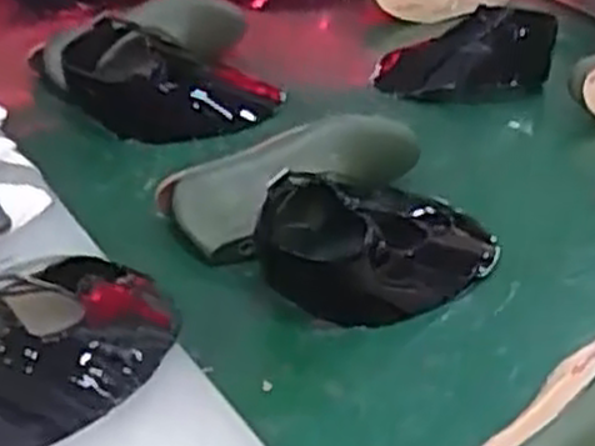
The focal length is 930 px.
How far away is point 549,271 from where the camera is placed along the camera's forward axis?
2.540ft

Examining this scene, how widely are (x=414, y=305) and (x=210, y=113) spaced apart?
401mm

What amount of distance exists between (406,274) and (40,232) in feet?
0.926

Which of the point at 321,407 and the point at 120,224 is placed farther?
the point at 120,224

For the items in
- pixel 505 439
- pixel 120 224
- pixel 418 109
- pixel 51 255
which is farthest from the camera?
pixel 418 109

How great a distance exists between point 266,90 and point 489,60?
0.267 meters

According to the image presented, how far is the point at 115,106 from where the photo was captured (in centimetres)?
103.1

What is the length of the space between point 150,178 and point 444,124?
1.158 feet

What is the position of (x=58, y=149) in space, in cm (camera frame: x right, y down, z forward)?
(-24.5, -7.5, 104.1)

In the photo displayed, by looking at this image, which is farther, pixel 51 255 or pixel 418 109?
pixel 418 109

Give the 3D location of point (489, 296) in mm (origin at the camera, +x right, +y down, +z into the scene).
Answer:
(155, 60, 739)

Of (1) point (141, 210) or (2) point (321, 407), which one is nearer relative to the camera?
(2) point (321, 407)

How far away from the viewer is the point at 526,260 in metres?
0.797

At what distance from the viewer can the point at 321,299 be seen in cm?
74.4

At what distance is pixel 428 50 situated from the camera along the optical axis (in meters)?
1.186

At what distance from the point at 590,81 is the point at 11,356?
2.219 feet

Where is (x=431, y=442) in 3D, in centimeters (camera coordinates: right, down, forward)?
(8.9, 14.7, 60.7)

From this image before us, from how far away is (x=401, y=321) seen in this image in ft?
2.392

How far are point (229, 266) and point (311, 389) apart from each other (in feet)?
0.567

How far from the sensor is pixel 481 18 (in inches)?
45.51

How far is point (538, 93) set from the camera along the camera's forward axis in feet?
3.465

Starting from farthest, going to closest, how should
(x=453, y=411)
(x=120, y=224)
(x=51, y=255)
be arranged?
(x=120, y=224), (x=51, y=255), (x=453, y=411)

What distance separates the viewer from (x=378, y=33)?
1399 mm
